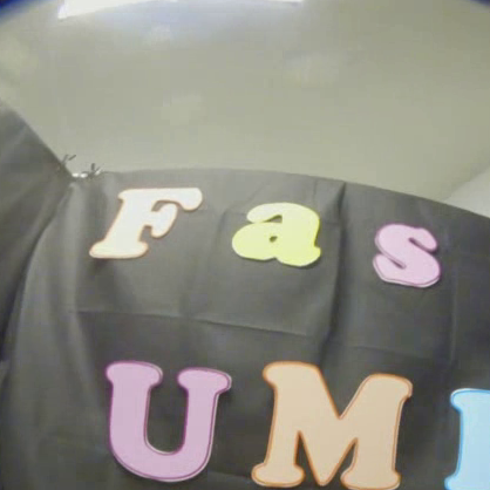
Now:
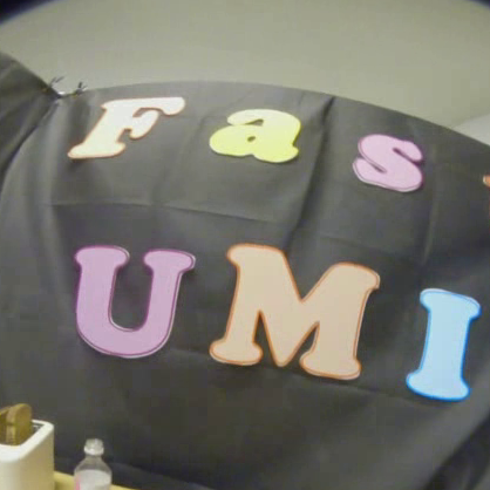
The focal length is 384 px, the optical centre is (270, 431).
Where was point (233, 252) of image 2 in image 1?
[269, 371]
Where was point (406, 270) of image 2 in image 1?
[435, 371]
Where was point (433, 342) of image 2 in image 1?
[467, 443]
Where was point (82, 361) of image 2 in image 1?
[120, 483]
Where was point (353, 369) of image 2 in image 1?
[392, 481]
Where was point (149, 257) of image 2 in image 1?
[183, 376]
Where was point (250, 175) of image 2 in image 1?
[276, 281]
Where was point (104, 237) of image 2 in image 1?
[135, 352]
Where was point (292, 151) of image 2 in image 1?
[314, 252]
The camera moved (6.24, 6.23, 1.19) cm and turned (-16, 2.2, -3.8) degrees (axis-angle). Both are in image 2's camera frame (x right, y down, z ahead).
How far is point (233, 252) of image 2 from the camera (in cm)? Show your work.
Match in image 1: (269, 371)
Lens distortion: too large to triangulate
Depth ≈ 75.9 cm
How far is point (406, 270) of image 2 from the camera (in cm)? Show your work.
Match in image 1: (435, 371)
Lens distortion: too large to triangulate
Depth ≈ 77.1 cm
